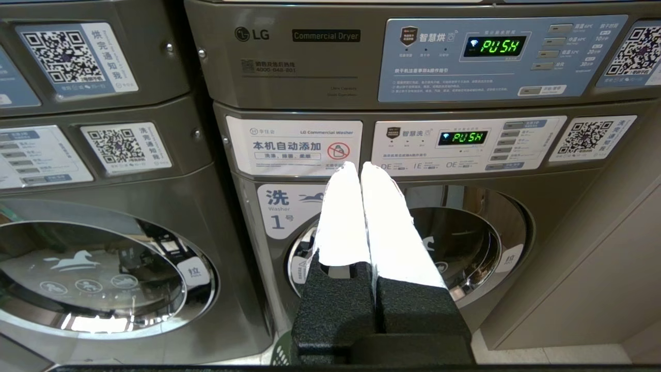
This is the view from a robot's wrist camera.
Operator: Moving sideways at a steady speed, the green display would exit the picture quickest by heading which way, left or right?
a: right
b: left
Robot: a
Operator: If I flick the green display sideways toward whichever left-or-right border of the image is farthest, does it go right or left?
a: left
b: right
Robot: a
